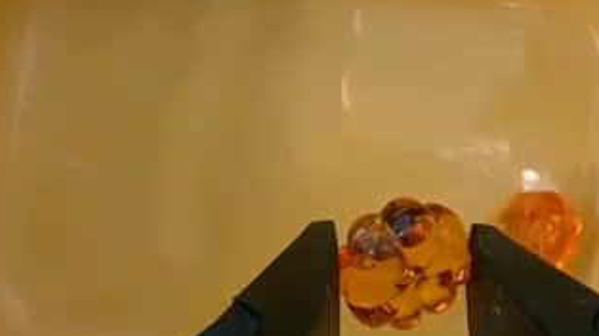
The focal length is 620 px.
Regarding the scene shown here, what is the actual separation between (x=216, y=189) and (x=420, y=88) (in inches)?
2.54

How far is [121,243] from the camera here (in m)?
0.180

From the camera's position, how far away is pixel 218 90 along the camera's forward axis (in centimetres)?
17.9

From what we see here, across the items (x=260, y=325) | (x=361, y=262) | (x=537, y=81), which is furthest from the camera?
(x=537, y=81)

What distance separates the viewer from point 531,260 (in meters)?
0.088

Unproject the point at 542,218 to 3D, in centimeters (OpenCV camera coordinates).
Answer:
(6.4, 1.3, 15.8)

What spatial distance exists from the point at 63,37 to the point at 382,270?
0.426ft

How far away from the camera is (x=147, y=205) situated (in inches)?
7.08

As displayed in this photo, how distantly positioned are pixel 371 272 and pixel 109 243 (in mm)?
105

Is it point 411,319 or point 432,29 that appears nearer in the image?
point 411,319

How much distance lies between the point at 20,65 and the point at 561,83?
0.154 m

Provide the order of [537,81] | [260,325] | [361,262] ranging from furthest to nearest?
1. [537,81]
2. [361,262]
3. [260,325]

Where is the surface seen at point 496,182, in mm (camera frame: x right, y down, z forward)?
(55, 4, 168)

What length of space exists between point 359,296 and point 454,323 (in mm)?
79

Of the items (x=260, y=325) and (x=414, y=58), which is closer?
(x=260, y=325)

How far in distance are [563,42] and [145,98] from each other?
0.392ft

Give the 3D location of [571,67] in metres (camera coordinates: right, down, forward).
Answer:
(0.076, -0.028, 0.165)

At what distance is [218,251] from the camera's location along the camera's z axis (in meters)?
0.177

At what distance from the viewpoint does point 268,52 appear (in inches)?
7.00

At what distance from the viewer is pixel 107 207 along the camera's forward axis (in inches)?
7.12

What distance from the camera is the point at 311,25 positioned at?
0.176 meters

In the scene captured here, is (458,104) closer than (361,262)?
No

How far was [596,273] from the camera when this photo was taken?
0.531ft
